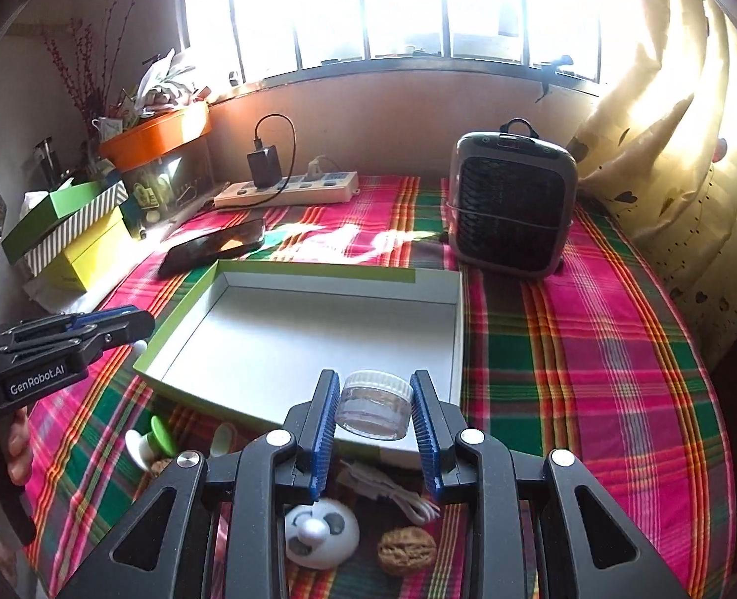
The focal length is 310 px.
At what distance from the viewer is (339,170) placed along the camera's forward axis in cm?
54.5

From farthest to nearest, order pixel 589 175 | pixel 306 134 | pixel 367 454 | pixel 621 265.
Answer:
pixel 306 134
pixel 589 175
pixel 621 265
pixel 367 454

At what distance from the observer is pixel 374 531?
0.133 meters

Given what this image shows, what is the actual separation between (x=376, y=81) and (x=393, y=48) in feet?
0.247

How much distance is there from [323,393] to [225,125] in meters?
0.687

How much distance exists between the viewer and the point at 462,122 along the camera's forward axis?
1.449 feet

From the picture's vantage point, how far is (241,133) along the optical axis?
0.554m

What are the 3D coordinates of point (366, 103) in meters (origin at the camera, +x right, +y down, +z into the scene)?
(-0.005, -0.352, 0.467)

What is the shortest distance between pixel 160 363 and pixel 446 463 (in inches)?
9.77

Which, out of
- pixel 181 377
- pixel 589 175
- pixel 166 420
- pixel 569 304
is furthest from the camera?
pixel 589 175

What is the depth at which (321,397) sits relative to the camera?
9.5 cm

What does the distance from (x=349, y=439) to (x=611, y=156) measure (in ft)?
1.712

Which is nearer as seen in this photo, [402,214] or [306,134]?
[402,214]

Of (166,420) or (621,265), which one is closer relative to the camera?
(166,420)

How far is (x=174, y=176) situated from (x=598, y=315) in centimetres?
73.1

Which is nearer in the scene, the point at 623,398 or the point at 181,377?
the point at 623,398

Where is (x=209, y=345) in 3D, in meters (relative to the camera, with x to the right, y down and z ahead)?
(-0.142, 0.041, 0.245)

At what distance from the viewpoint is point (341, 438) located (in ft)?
0.482

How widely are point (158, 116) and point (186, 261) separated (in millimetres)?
329

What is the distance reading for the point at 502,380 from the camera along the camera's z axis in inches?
7.77

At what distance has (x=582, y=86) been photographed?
1.043ft

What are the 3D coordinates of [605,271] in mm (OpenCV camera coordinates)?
(277, -34, 276)

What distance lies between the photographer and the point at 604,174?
0.337 m
